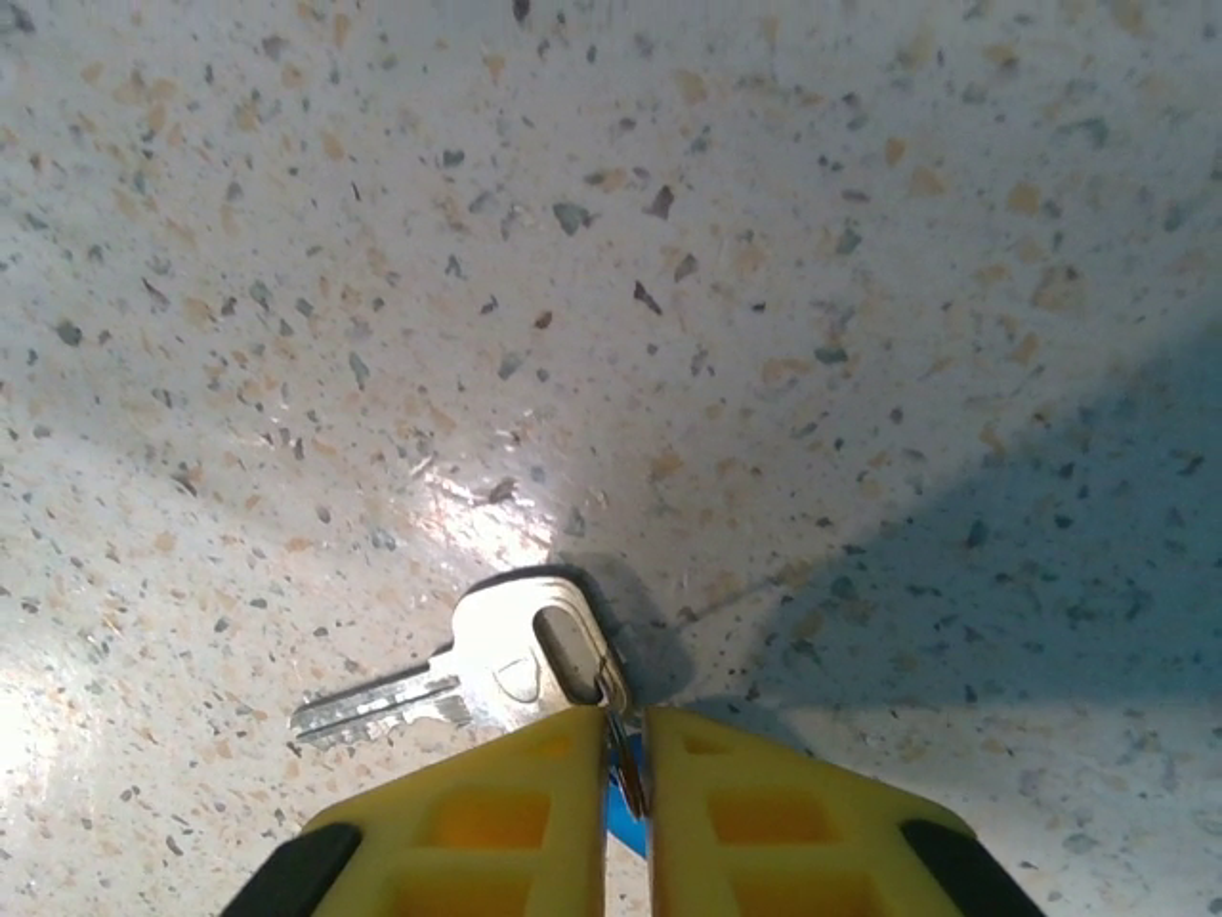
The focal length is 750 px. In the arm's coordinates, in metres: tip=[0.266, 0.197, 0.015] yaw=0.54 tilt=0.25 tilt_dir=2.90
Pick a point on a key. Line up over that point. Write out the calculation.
Key: at (527, 658)
Where the gripper would land: (631, 722)
Error right in the picture ≈ -0.014 m
Error up in the picture ≈ 0.008 m
Picture right, in the arm's axes = (cos(yaw), sin(yaw)) = (cos(0.54), sin(0.54)) = (0.858, 0.514)
Picture up, in the arm's axes = (-sin(yaw), cos(yaw)) = (-0.514, 0.858)
Move = error right · picture right + error up · picture up = -0.014 · (0.858, 0.514) + 0.008 · (-0.514, 0.858) = (-0.016, 0.000) m
New position = tip + move = (0.266, 0.197) + (-0.016, 0.000) = (0.250, 0.197) m
Length of the move = √((-0.016)² + 0.000²) = 0.016 m
Already lined up (within 0.02 m)? 0.016 < 0.02, so yes
